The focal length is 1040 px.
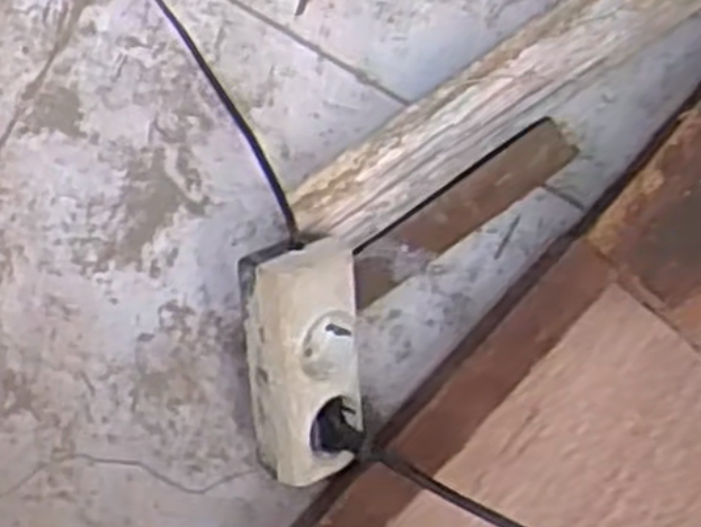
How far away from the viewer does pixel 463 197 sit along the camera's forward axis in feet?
2.070

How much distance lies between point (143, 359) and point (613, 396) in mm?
294

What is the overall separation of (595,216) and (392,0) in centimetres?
18.2

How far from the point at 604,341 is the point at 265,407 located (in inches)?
8.55

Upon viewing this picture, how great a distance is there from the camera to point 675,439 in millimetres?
673

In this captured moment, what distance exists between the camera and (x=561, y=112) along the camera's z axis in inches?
25.62

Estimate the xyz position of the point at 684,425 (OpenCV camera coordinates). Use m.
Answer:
(0.200, 0.096, 0.670)

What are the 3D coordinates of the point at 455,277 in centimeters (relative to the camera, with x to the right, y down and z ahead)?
(6.5, 0.8, 67.3)

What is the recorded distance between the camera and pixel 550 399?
0.665m

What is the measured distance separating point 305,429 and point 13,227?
0.749 feet

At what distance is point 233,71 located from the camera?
656 mm

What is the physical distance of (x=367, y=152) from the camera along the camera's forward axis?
2.069ft

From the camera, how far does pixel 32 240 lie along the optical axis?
2.137 feet

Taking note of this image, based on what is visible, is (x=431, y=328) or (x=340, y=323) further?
(x=431, y=328)

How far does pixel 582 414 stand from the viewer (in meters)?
0.672

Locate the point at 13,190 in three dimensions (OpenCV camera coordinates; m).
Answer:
(-0.217, -0.046, 0.648)

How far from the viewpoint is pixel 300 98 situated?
65.8cm

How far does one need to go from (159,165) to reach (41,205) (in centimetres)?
8.1

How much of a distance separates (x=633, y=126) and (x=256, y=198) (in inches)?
9.55
